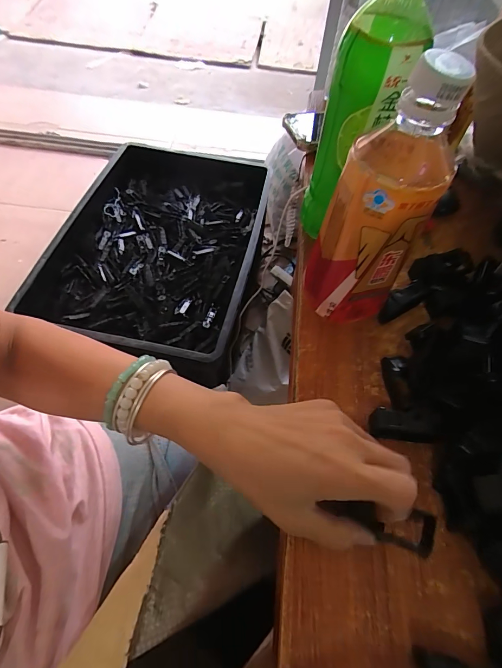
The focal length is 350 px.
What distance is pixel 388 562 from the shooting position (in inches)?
8.74

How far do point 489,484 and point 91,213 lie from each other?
0.924 m

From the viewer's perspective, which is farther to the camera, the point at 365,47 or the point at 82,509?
the point at 82,509

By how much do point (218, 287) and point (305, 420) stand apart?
1.912 feet

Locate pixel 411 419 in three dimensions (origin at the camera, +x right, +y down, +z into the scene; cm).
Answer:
(11.4, 6.1, 25.0)

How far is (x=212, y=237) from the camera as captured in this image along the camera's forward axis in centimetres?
82.7

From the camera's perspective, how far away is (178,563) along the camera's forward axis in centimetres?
29.1

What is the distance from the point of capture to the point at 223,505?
33.7 centimetres

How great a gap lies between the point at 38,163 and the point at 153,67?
0.861 m

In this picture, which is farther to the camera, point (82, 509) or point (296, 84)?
point (296, 84)

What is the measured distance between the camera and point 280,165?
107.0 centimetres

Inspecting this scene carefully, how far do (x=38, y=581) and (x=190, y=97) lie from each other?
2045mm

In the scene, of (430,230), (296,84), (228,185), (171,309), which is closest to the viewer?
(430,230)

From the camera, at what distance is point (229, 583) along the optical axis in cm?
30.7

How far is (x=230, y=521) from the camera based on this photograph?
335 mm

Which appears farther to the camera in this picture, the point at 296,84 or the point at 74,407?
the point at 296,84

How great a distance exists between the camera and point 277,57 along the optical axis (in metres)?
1.932

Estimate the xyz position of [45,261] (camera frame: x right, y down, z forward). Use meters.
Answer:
(-0.420, -0.149, 0.719)

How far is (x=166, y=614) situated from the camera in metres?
0.268

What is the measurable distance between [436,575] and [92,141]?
1.731 metres

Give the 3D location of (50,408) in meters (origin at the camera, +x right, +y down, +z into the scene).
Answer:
(-0.158, 0.059, 0.276)

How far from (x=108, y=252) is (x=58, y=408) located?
60.1 centimetres

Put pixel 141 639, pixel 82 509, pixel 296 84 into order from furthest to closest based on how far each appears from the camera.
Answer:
pixel 296 84
pixel 82 509
pixel 141 639
